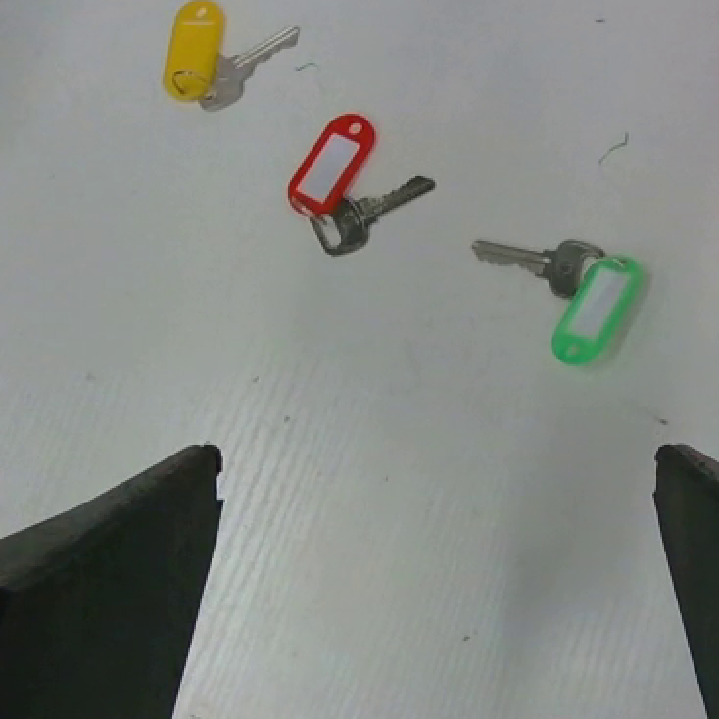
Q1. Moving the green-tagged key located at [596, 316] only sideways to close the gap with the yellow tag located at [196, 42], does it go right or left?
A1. left

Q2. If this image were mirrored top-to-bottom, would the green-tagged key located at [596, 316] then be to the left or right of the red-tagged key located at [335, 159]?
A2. right

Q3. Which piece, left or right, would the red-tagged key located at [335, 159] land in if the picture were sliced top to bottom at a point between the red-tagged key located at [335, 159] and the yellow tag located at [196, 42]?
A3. right

